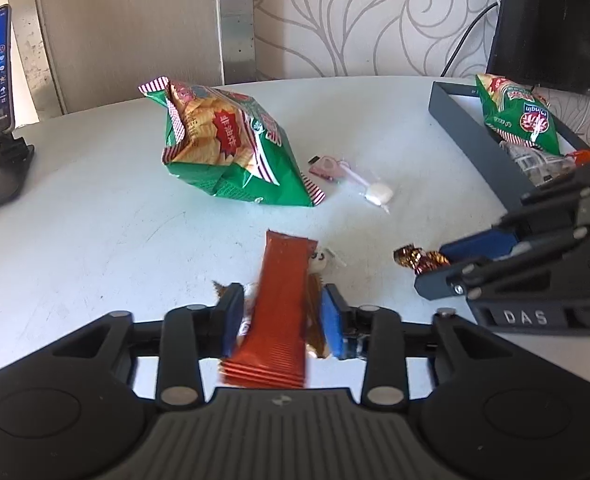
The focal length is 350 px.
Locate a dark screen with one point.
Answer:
(573, 1)

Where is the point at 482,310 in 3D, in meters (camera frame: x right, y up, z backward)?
(0.080, -0.031, -0.131)

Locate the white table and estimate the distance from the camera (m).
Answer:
[97,244], 0.234 m

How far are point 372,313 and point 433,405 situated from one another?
0.057m

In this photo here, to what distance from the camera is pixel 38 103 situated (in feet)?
1.415

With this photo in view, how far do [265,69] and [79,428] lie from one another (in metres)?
0.610

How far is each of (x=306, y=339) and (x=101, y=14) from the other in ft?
1.732

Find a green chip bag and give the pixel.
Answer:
(232, 150)

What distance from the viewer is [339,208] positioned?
10.56 inches

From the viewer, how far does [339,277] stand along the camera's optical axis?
223mm

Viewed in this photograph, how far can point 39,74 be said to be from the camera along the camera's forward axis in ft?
1.306

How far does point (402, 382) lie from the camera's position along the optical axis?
6.6 centimetres

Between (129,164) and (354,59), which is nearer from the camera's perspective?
(129,164)

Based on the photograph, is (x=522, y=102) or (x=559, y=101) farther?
(x=559, y=101)

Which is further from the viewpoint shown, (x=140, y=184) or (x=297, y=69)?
(x=297, y=69)

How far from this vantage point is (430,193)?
0.934 ft

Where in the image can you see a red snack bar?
[284,291]

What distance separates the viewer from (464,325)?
0.298 feet

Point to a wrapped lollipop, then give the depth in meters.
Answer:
(377, 195), 0.269 meters

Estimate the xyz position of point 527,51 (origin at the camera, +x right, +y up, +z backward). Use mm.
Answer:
(482, 369, -516)

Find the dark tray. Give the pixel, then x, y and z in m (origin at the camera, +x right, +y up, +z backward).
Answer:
(461,127), at (0.179, 0.116, -0.327)

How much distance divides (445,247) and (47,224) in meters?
0.312

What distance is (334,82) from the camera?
456mm
